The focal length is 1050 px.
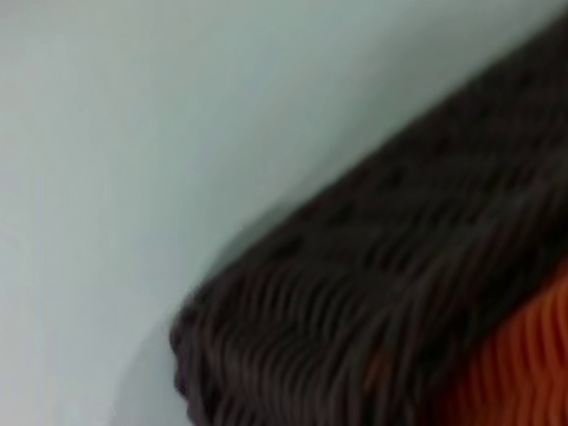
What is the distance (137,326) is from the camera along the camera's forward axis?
27.3cm

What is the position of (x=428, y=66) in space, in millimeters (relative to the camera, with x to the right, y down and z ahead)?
(44, -45, 317)

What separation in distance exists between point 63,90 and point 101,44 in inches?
0.56

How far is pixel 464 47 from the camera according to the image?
0.325 m

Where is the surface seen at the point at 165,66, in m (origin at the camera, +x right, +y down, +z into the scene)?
(-0.029, -0.036, 0.260)

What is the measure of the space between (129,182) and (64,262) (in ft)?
0.079

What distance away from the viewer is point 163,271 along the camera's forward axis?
274 mm

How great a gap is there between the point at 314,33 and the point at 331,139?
3.2cm

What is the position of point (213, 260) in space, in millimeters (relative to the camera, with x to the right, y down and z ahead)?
(-19, 13, 284)

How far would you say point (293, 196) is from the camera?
0.296 meters

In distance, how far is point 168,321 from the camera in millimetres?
279

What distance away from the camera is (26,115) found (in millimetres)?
241

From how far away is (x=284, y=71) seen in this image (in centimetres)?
28.3

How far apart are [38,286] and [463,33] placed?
152 millimetres

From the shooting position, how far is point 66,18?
0.792 feet

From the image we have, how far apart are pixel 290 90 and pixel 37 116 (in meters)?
0.073

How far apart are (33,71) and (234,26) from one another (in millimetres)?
55

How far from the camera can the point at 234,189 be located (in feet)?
0.926
